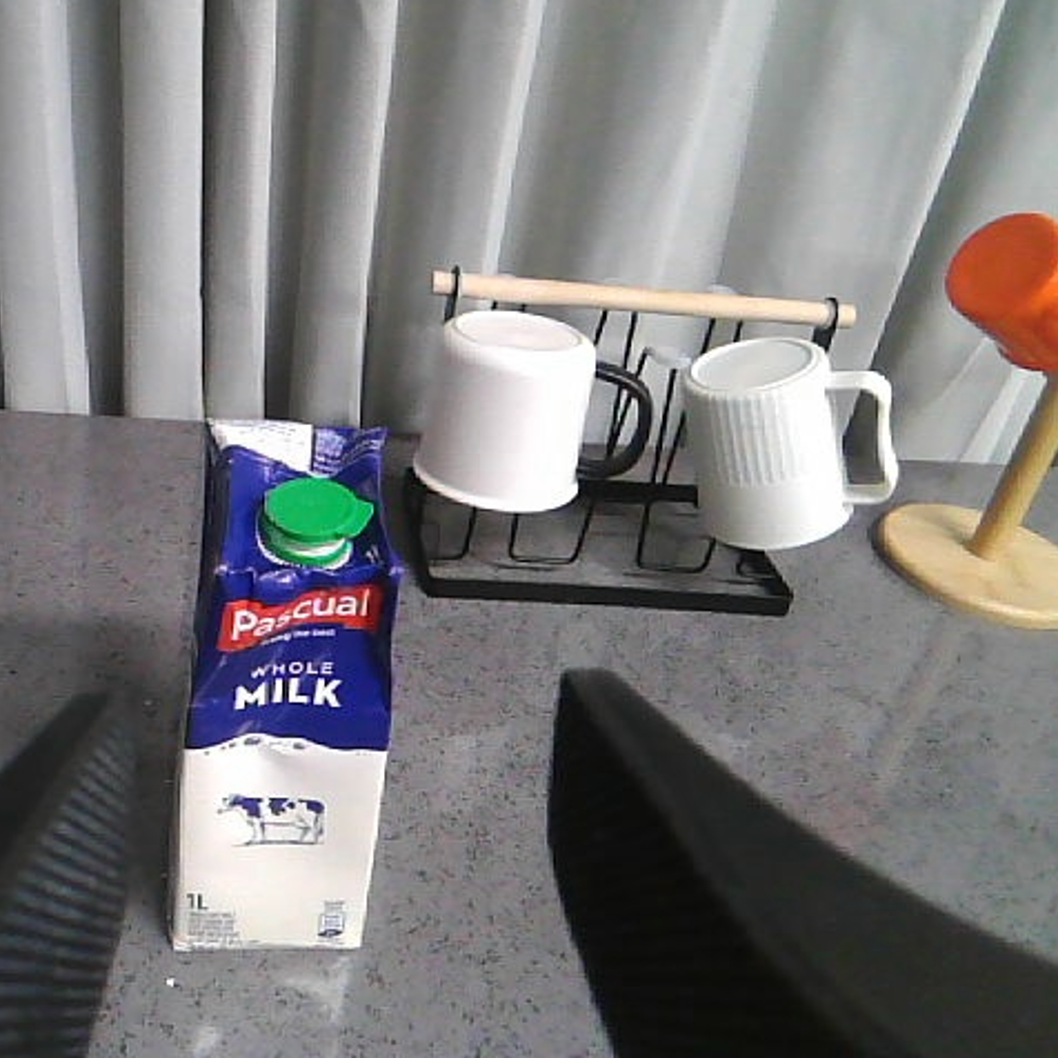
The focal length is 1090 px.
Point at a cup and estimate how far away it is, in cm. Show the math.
Position in the image: (765, 447)
Edge pixels: (782, 339), (800, 542)
Apparent span = sqrt((800 - 782)**2 + (542 - 339)**2) = 204 px
Actual span ~ 11.4 cm
Depth = focal length * actual span / apparent span = 1090 * 11.4 / 204 = 60.9 cm
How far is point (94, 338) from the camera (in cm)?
78.7
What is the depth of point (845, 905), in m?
0.07
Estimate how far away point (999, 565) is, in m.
0.73
